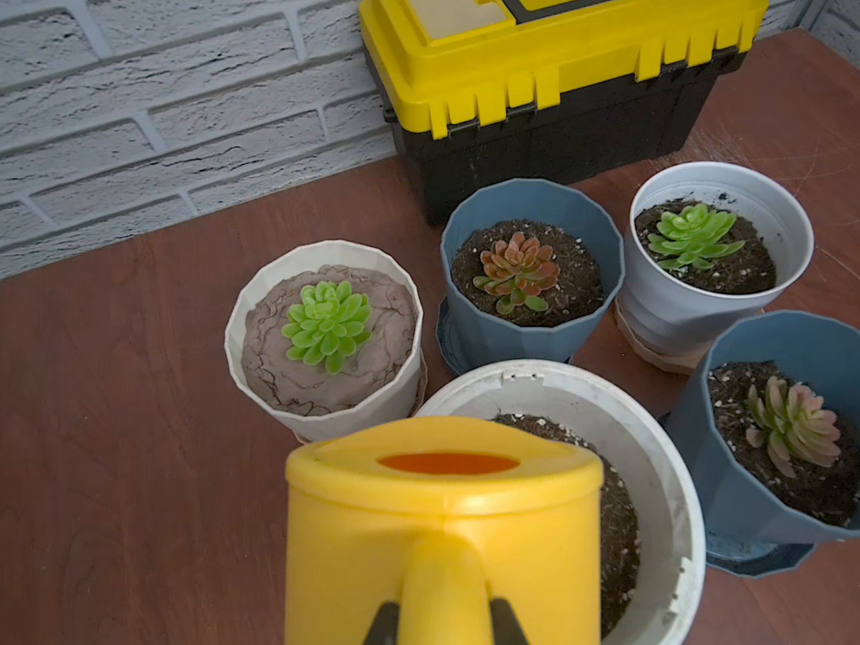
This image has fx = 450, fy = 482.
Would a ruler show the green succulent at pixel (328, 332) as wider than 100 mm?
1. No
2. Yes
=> 1.
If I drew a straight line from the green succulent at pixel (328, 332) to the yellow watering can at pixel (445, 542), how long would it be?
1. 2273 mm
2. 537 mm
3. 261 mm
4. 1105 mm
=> 3.
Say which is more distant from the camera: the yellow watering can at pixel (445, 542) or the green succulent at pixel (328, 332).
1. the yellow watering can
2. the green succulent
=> 2.
